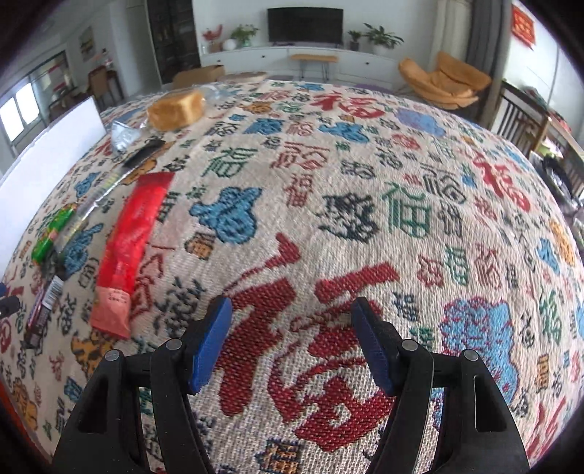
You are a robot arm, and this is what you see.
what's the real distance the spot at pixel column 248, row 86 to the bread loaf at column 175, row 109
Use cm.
20
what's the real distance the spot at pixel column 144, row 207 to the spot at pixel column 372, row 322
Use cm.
16
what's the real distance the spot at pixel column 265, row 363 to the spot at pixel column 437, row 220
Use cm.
16
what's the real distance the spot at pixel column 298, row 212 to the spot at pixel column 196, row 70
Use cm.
285
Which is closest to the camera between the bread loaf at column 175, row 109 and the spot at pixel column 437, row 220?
spot at pixel column 437, row 220
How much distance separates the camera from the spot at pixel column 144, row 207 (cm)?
14
